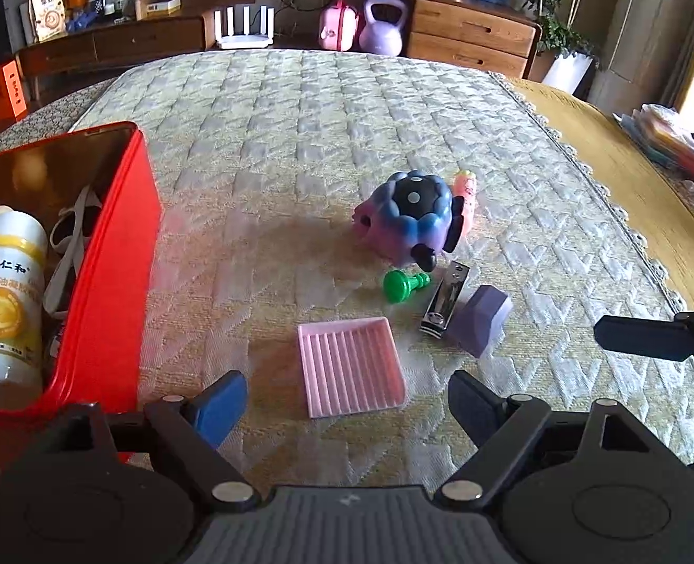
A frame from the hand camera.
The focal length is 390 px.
Guess how far the surface at (x=345, y=209) is from the lens. In inches, please. Just the number.
9.8
From this vantage point, how far off is the surface at (x=417, y=477)? In inches, please. Just the number.
5.7
how about the surface at (x=110, y=440), is it farther than 1 inch from the camera
yes
What is the distance between the camera and the surface at (x=337, y=368)? In inches, please. Just the number.
6.7
how much further back is the surface at (x=588, y=68) compared to the surface at (x=116, y=91)
In inches, please. Just the number.
37.7
The surface at (x=493, y=57) — depth? In inches, please. Just the number.
52.1
